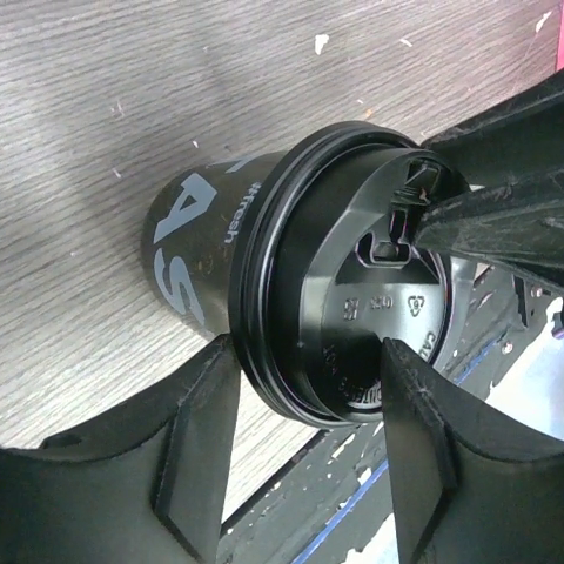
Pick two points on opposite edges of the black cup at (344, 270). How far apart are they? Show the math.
Actual size ≈ 9.4 cm
Edges: (232, 161), (440, 363)
Size in the image = √((440 − 232)² + (363 − 161)²) = 290 px
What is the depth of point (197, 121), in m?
0.203
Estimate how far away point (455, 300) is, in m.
0.164
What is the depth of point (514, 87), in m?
0.366
